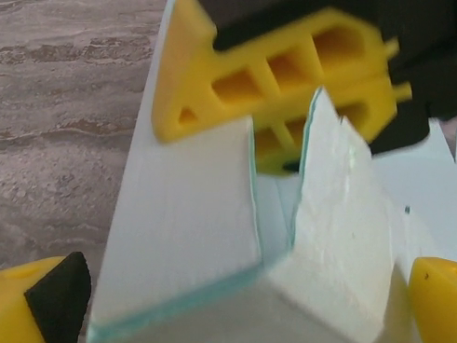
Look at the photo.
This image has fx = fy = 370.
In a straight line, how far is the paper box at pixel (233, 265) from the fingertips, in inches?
Something like 1.2 inches.
